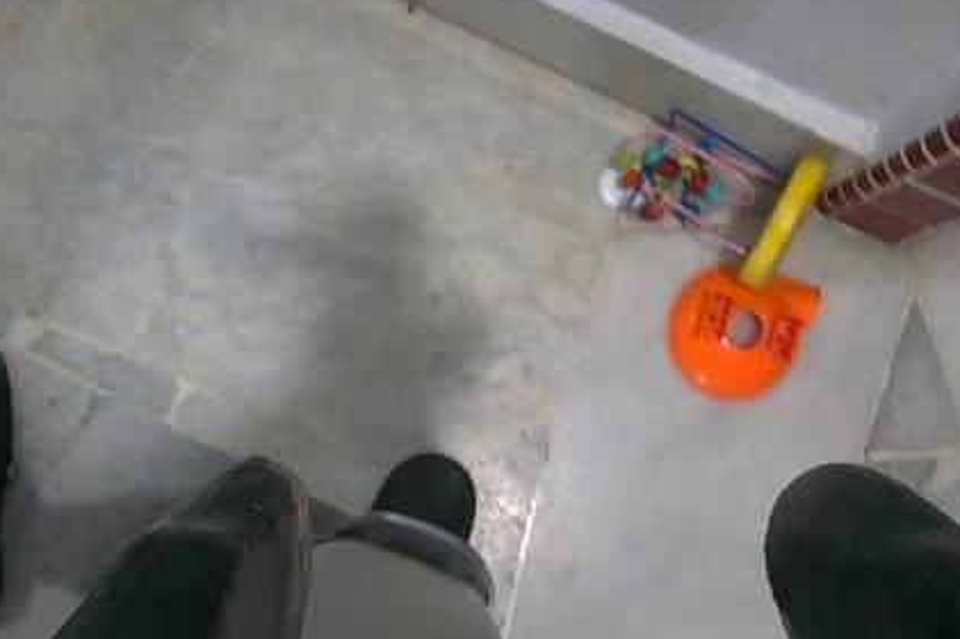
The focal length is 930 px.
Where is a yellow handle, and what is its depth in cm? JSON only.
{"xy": [799, 192], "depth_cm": 52.9}
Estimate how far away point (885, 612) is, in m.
0.07
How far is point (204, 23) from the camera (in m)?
0.61
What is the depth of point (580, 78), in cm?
60.2
